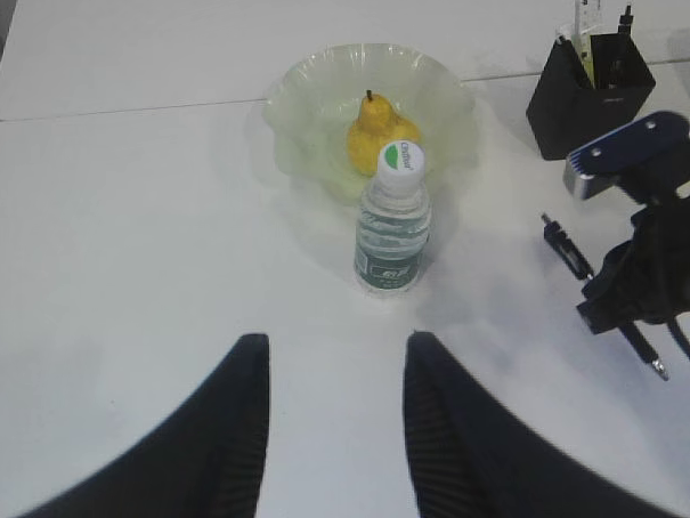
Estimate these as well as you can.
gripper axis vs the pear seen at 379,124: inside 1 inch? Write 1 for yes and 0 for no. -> 0
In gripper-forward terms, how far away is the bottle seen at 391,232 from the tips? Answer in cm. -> Along the tool axis, the bottle seen at 391,232 sits beyond the tool tip by 28.8 centimeters.
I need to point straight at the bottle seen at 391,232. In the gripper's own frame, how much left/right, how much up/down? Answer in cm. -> The sideways and vertical offset from the gripper's axis to the bottle seen at 391,232 is 4.5 centimeters to the right and 8.2 centimeters down.
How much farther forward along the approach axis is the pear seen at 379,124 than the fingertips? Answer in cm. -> Moving straight along its axis, the tool tip reaches the level of the pear seen at 379,124 after 43.1 centimeters.
